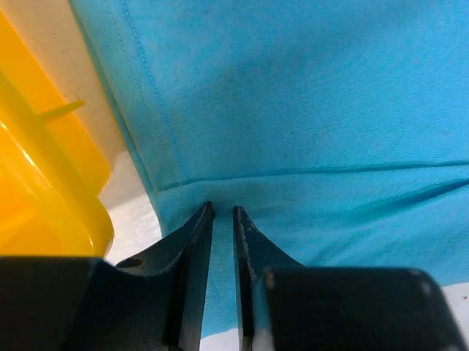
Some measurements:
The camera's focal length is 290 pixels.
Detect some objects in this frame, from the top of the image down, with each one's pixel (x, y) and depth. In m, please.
- blue cloth: [341, 127]; 0.140 m
- yellow plastic container: [53, 175]; 0.077 m

